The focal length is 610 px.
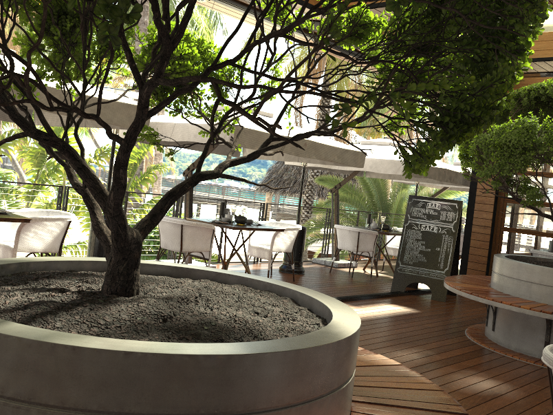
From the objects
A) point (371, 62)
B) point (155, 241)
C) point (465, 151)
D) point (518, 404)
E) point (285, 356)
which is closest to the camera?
point (285, 356)

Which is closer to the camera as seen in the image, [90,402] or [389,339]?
[90,402]

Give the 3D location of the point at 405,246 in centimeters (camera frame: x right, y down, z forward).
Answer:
(184, 55, 870)

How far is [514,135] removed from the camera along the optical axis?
518cm

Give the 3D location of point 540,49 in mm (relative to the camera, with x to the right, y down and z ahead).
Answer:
(2851, -1702, 6514)

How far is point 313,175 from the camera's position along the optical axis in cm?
1757

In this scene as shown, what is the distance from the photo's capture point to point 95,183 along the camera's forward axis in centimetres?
229

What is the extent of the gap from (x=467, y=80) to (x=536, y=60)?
5.23m

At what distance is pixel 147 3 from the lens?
15047 mm

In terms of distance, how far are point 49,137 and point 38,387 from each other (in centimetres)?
99

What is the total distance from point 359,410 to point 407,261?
655 centimetres

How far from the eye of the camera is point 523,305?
5321 mm

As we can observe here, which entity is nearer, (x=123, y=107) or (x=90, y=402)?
(x=90, y=402)

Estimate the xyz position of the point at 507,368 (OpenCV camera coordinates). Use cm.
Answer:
(195, 136, 518)

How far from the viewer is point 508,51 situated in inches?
75.5

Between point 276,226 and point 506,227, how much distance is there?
3678 mm

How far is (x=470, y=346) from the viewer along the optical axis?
5.84m

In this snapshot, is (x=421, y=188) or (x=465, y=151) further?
(x=421, y=188)

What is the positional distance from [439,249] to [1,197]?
870cm

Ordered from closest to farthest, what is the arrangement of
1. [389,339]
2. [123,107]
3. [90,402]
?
[90,402] → [123,107] → [389,339]

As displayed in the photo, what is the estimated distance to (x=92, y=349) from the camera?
5.13 feet

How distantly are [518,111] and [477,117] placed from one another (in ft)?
15.8

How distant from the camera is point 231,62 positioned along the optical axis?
1846 mm
